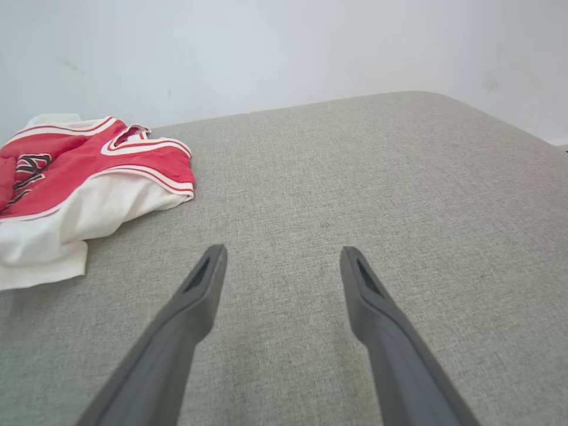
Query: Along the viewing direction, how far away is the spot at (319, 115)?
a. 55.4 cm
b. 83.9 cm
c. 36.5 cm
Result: c
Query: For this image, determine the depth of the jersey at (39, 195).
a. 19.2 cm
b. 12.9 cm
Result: a
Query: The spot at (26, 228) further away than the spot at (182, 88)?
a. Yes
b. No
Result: b
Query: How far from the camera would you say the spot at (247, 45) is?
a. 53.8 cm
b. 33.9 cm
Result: a
